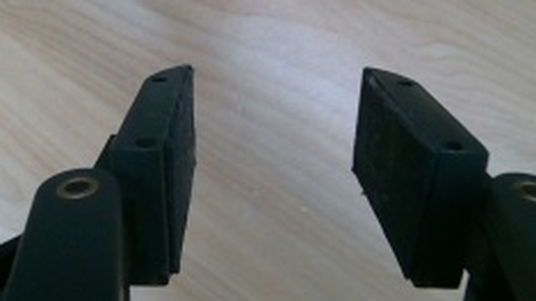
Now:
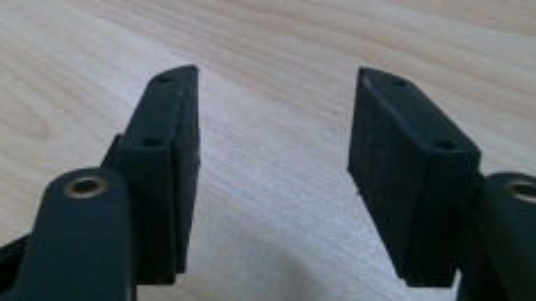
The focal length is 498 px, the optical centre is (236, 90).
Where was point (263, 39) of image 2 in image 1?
[207, 112]
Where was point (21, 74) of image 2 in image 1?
out of view
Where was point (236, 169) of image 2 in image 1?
hidden
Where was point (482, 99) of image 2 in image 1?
hidden
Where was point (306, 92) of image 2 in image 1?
[236, 171]
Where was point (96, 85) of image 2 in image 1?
[62, 152]
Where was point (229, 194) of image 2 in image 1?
hidden
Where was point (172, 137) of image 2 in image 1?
on the gripper
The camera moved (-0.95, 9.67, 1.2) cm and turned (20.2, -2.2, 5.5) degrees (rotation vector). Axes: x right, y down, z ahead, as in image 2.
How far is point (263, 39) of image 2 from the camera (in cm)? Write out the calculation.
Match in image 1: (207, 112)
Lens distortion: small
Without the rotation = (207, 112) rotated by (-20.2, 2.2, -5.5) degrees = (236, 300)
Shift in y = 300 - 39 = 261 px
Pixels from centre = 300 - 90 = 210 px
Depth = (focal length × move down - pixels from centre × move ahead) / shift = (498 × 9.67 - 210 × 1.2) / 261 = (4815.66 - 252) / 261 = 4563.66 / 261 = 17.5 cm
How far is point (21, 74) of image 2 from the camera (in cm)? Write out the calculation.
Match in image 1: out of view, so can't triangulate
Estimated depth ≈ 16.4 cm
